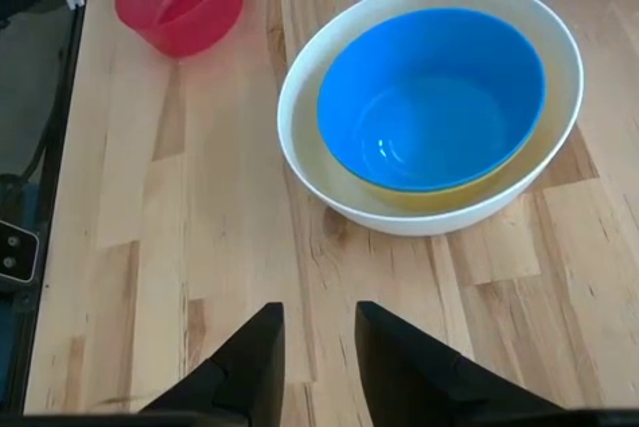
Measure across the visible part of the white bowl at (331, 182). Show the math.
Actual size ≈ 15.4 cm
Edge pixels: (277, 117), (576, 117)
Apparent size = 576 − 277 = 299 px
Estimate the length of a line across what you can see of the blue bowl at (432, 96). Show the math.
Actual size ≈ 11.6 cm
Edge pixels: (320, 132), (542, 68)
Apparent size = √((542 − 320)² + (132 − 68)²) = 231 px
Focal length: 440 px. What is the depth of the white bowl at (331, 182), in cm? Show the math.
Depth = focal length × actual size ÷ apparent size = 440 × 15.4 ÷ 299 = 22.7 cm
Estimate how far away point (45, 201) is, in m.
0.395
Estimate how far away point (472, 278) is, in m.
0.250
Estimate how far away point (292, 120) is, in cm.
26.8
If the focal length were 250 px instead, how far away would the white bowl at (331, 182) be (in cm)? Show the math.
Depth = focal length × actual size ÷ apparent size = 250 × 15.4 ÷ 299 = 12.9 cm
